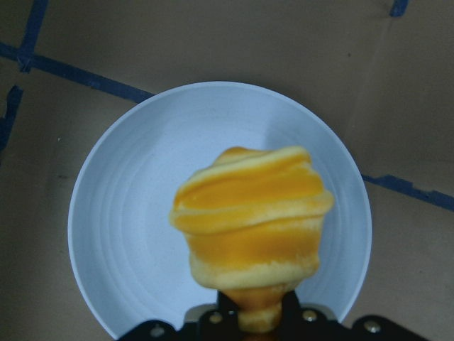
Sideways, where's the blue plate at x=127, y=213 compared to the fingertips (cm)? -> 8.5 cm left to line up with the blue plate at x=127, y=213.
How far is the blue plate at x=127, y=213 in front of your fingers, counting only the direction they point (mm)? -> Roughly 79 mm ahead of the tips.
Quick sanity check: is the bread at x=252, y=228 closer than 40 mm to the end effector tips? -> nope
